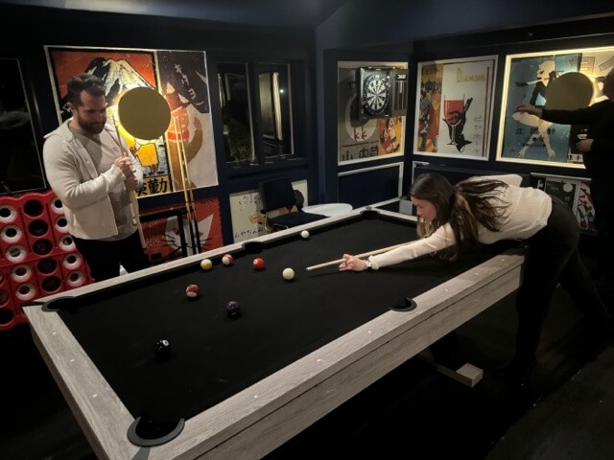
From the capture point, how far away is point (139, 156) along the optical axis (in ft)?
12.1

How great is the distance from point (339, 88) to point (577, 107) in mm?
2465

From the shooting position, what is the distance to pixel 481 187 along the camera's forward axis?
6.80ft

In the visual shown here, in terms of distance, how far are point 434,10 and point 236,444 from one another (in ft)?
11.8

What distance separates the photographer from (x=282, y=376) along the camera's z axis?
4.23 feet

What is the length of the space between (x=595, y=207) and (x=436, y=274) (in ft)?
7.50

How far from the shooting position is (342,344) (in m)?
1.45

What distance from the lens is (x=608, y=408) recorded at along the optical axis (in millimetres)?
2137

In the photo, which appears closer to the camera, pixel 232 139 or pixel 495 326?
pixel 495 326

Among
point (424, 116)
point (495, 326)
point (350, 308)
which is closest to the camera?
point (350, 308)

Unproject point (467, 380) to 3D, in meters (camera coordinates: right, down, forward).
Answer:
(0.86, 0.81, 2.23)

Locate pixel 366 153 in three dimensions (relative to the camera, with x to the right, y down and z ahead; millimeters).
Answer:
(780, -992, 5422)

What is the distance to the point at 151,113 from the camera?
2.96 m

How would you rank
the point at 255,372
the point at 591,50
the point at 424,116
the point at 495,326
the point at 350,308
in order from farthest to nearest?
the point at 424,116 → the point at 591,50 → the point at 495,326 → the point at 350,308 → the point at 255,372

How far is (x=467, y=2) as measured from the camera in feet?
10.7

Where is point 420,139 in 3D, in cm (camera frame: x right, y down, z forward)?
(152, -122, 559)

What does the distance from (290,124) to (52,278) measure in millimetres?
2912

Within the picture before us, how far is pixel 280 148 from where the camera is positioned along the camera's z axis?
5.09 metres

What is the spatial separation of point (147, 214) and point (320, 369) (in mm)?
2808

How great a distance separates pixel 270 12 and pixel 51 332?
3.58 meters

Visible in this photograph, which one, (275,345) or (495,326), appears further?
(495,326)

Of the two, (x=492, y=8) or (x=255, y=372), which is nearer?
(x=255, y=372)

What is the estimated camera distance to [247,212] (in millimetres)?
4535
